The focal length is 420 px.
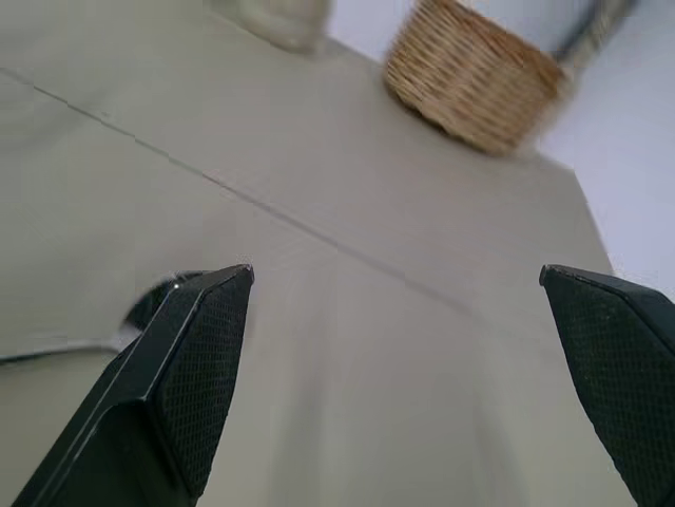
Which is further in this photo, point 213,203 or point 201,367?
point 213,203

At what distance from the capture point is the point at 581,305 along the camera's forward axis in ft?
0.281

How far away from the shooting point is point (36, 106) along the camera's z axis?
0.241 m

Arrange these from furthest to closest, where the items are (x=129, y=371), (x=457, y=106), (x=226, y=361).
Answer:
(x=457, y=106)
(x=226, y=361)
(x=129, y=371)

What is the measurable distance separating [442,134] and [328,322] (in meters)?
0.355

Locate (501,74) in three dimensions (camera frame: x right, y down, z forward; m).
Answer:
(0.175, -0.184, 0.427)

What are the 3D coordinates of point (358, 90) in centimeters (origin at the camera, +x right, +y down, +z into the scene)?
(3.0, -18.8, 48.2)

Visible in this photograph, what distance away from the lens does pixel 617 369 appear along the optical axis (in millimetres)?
73

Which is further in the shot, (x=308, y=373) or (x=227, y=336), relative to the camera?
(x=308, y=373)

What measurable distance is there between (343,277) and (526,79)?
349 millimetres

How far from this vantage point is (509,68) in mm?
425

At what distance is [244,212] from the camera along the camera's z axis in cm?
25.1

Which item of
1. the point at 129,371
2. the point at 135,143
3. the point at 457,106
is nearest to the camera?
the point at 129,371

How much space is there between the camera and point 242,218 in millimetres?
247

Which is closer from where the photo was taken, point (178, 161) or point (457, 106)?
point (178, 161)

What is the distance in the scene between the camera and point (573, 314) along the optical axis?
0.292 feet

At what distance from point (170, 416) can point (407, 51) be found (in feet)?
1.542

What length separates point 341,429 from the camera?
0.176 metres

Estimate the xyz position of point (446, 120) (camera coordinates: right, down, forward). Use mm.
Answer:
(123, -141, 445)

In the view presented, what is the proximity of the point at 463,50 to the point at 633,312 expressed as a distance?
1.383ft

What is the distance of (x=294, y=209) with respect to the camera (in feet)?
0.901

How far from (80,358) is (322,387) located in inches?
3.82
